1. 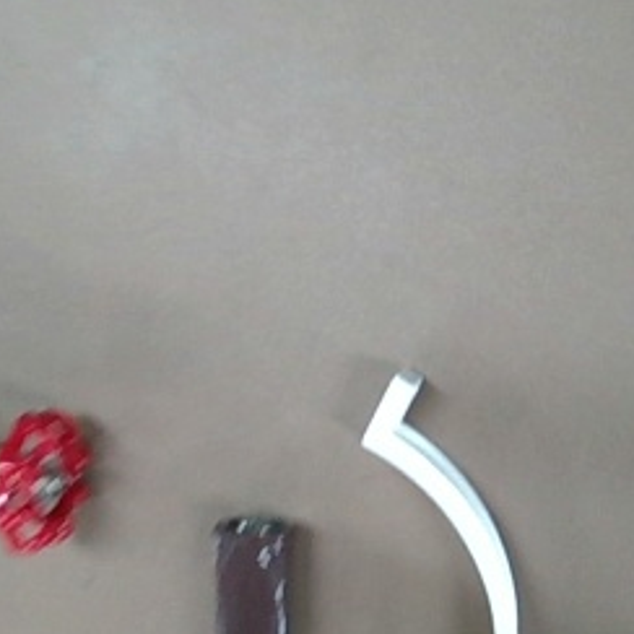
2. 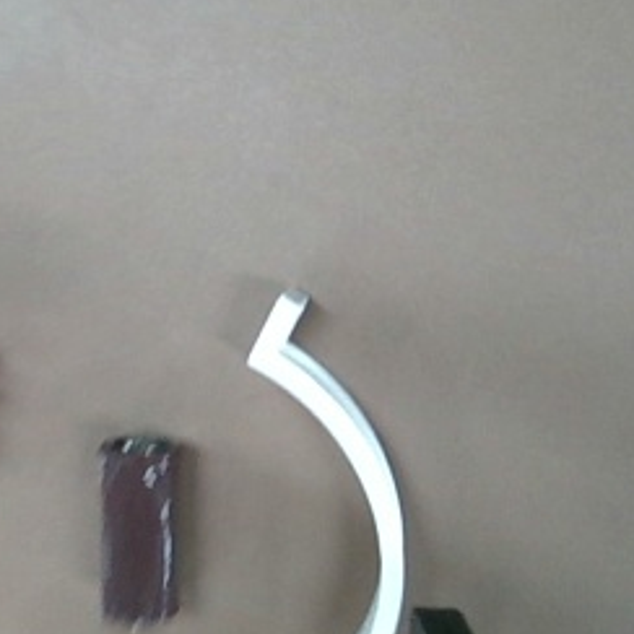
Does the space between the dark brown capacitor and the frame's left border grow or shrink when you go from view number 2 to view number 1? grow
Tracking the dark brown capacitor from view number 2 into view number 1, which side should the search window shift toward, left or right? right
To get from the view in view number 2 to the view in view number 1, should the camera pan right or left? left
